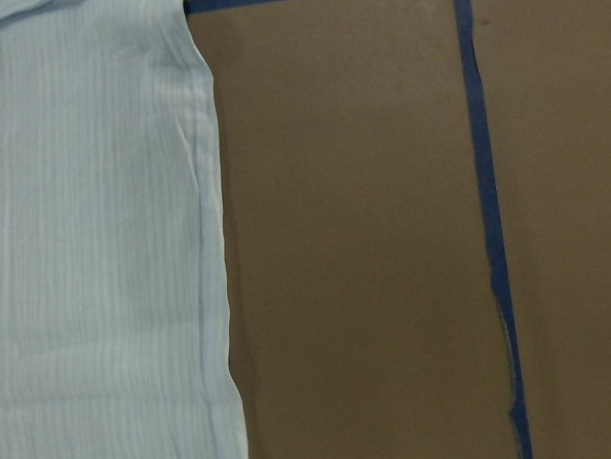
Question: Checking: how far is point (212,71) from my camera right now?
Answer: The depth of point (212,71) is 28.9 centimetres.

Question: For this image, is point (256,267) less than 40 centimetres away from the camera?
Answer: Yep

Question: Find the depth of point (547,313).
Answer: From the viewpoint of this photo, point (547,313) is 24.8 centimetres away.

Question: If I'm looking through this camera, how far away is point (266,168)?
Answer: The camera is separated from point (266,168) by 27.7 centimetres.

